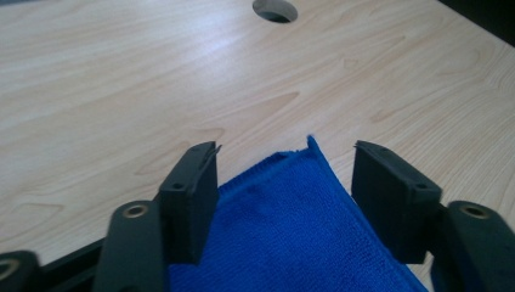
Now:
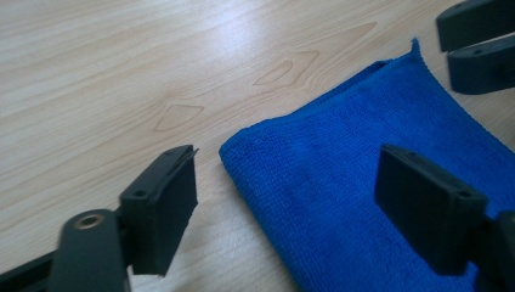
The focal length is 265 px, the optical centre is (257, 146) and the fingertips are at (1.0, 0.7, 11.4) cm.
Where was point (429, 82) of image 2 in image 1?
[330, 179]
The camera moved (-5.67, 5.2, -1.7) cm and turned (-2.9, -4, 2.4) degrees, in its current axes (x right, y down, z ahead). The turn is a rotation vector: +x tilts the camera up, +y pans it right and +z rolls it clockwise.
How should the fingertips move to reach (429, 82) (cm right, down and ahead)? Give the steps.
Match in image 1: (330, 179)
Lens distortion: small
Corrected for the turn = (330, 179) rotated by (2.9, 4, -2.4) degrees = (351, 163)
Parallax in y = 163 - 82 = 81 px
Pixels from centre = 163 - 146 = 17 px
Depth = (focal length * move down - pixels from centre * move ahead) / parallax = (265 * 5.2 - 17 * (-1.7)) / 81 = (1378 - (-28.9)) / 81 = 1406.9 / 81 = 17.4 cm
Right of the camera = (x - centre x) * depth / focal length = (429 - 257) * 17.4 / 265 = 11.3 cm
Down from the camera = (y - centre y) * depth / focal length = (82 - 146) * 17.4 / 265 = -4.2 cm
From the fingertips = (right, down, depth) - fingertips = (11.3, -4.2, 17.4) - (1.0, 0.7, 11.4) = (10.3, -4.9, 6.0) cm
Would the fingertips close on that exact spot? no
